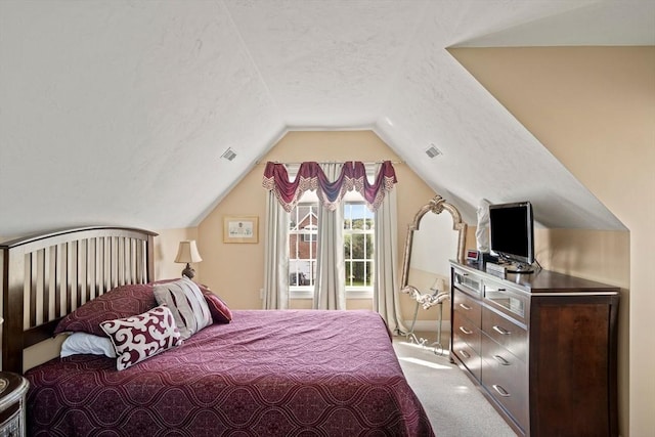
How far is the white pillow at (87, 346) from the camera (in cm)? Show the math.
Edge pixels: (60, 346), (113, 346)
Actual size ~ 30.7 cm
Size in the image = 113 - 60 = 53 px
Focal length ~ 400 px
Distance = focal length * actual size / size in the image = 400 * 30.7 / 53 = 231.7 cm
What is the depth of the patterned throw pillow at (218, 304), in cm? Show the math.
Edge pixels: (203, 285), (218, 324)
Actual size ~ 32.3 cm
Size in the image = sqrt((218 - 203)**2 + (324 - 285)**2) = 42 px
Distance = focal length * actual size / size in the image = 400 * 32.3 / 42 = 307.6 cm
